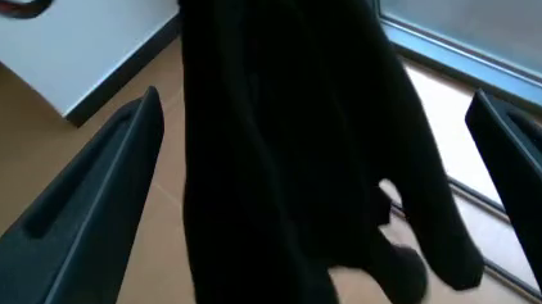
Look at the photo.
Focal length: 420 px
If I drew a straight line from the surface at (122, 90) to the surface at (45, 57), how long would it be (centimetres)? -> 40.1
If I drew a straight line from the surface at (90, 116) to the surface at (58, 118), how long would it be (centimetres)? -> 21.3
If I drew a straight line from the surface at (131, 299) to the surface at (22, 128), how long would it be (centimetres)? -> 102.4
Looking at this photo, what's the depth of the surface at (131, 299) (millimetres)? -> 1391
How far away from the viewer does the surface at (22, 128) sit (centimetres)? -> 189.8
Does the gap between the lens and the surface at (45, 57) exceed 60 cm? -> Yes.
